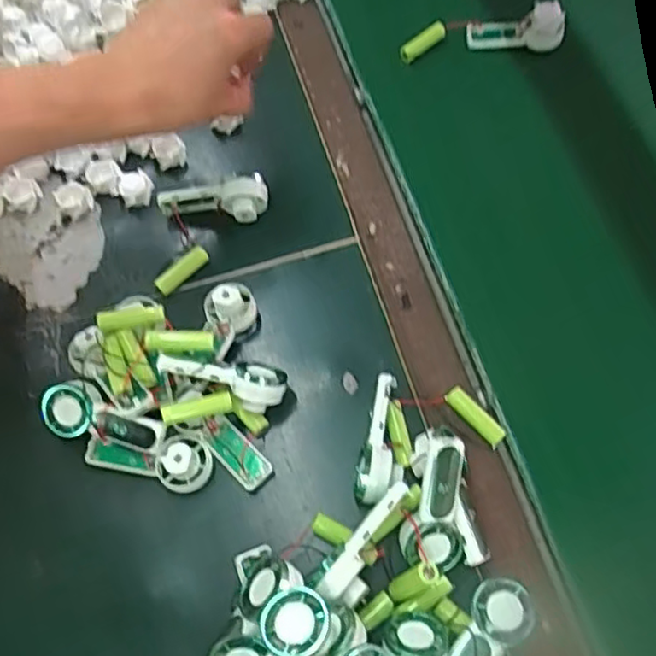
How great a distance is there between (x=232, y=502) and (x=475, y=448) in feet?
0.61

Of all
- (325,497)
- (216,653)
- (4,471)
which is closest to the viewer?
(216,653)

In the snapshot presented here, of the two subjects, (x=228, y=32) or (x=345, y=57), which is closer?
(x=228, y=32)

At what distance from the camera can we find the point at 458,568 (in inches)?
17.50

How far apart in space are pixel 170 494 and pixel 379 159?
1.146ft

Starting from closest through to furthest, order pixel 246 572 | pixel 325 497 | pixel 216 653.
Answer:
pixel 216 653, pixel 246 572, pixel 325 497

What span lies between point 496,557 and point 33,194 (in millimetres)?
495

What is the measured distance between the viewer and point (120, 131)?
0.41 m

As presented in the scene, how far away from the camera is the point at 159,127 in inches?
17.39

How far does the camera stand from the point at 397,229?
1.862 feet

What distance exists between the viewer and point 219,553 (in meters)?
0.47

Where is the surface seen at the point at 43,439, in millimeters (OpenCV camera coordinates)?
(-231, 91, 531)

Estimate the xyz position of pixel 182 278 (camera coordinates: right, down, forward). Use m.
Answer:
(-0.123, -0.042, 0.550)

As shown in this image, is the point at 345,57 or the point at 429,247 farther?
the point at 345,57

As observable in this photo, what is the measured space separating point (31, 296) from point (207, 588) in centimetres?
29.1

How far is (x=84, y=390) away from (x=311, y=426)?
173mm

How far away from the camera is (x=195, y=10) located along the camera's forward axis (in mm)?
438

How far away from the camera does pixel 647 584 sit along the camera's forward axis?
75.2 centimetres

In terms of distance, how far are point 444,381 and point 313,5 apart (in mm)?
441

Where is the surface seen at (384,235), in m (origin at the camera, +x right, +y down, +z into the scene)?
(0.050, -0.081, 0.566)

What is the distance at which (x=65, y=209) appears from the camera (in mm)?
587

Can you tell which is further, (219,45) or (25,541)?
(25,541)

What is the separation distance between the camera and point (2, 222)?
0.59 m
